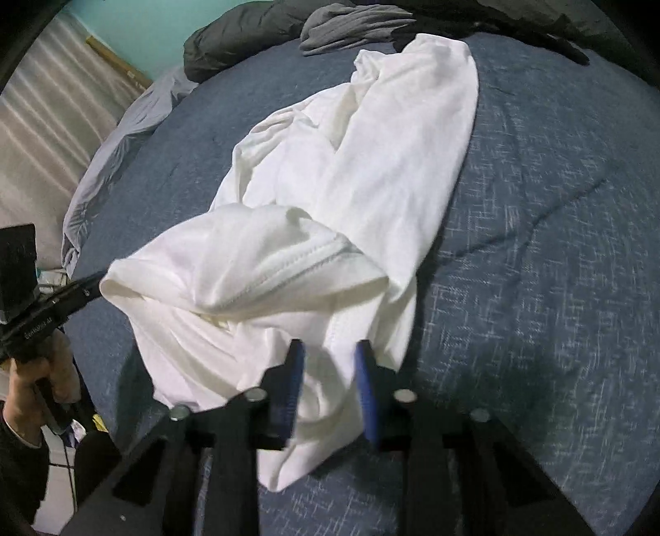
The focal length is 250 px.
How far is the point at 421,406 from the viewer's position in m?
0.072

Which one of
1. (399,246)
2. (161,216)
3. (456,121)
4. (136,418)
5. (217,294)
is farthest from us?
(161,216)

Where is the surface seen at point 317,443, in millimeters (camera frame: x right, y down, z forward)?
(-7, 85, 115)

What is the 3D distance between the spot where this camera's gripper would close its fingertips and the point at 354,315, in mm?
23

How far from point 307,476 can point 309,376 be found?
0.289 feet

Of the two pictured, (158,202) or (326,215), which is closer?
(326,215)

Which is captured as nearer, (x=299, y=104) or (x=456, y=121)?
(x=456, y=121)

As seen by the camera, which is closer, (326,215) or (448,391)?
(448,391)

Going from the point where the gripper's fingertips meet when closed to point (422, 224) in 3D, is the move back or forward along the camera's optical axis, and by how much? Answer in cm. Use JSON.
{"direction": "forward", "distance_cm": 2.7}

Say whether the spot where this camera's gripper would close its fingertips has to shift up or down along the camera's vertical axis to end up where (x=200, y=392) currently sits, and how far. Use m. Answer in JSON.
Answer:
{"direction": "down", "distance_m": 0.029}

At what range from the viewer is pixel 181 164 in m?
0.378

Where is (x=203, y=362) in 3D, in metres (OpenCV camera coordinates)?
(-0.076, 0.046, 0.132)

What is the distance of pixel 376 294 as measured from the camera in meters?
0.134

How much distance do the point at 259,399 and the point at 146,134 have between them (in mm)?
1112

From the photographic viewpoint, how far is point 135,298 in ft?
0.480

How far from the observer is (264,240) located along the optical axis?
0.119 meters

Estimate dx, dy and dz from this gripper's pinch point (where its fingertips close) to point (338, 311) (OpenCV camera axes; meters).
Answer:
(0.003, -0.022, 0.006)

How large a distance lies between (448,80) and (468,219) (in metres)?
0.187

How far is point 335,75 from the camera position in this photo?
0.307m

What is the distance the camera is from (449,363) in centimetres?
13.9

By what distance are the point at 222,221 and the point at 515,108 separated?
31.2 centimetres

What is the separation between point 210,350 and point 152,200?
16.18 inches

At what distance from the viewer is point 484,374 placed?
0.416 ft

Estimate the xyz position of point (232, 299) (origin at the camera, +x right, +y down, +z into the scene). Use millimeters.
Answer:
(-49, 8, 118)

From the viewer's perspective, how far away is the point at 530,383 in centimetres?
11.1

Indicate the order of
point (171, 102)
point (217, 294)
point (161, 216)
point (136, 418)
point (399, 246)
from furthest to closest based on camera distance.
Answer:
point (171, 102) > point (161, 216) > point (136, 418) > point (399, 246) > point (217, 294)
